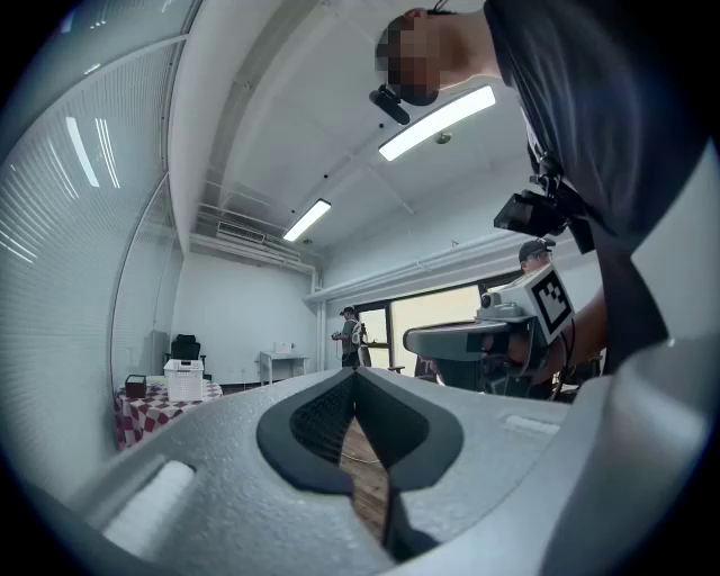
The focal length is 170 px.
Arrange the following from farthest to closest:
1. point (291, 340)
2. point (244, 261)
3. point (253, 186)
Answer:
point (291, 340), point (244, 261), point (253, 186)

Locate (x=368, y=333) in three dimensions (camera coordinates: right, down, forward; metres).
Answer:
(0.253, 1.040, 3.619)

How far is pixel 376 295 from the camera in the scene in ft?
11.404

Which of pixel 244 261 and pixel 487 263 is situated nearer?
pixel 487 263

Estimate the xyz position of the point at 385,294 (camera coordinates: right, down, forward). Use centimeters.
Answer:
(56.8, 16.3, 335.0)

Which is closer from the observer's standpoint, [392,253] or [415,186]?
[415,186]

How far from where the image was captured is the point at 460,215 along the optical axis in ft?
7.347

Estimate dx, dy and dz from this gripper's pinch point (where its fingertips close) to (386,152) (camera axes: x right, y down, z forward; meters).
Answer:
(0.292, -1.410, 1.336)

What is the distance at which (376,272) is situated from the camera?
2698 millimetres

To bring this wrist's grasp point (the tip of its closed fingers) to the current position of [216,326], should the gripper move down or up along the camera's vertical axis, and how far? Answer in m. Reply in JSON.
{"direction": "down", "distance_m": 0.740}

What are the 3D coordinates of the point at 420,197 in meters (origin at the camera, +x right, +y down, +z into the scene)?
(1.137, -1.594, 2.742)

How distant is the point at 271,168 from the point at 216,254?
85.20 inches

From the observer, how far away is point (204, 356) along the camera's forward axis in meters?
2.051

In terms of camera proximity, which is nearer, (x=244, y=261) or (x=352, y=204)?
(x=352, y=204)

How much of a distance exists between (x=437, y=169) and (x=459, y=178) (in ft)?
1.557

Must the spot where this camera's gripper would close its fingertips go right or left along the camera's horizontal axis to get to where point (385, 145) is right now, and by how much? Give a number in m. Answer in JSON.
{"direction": "right", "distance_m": 0.272}

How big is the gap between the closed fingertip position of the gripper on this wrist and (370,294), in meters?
3.471

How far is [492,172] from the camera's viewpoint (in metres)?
1.904

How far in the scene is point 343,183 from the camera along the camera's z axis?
2.270 meters

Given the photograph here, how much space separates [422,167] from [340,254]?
2562 mm

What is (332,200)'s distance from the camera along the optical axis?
2618 millimetres

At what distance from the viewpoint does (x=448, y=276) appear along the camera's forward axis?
2.560m

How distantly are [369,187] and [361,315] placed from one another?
103.32 inches

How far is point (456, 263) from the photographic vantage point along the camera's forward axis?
2447 millimetres

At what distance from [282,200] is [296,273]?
195.0 centimetres

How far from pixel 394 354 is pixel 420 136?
330.9 centimetres

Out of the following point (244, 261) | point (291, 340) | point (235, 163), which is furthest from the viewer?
point (291, 340)
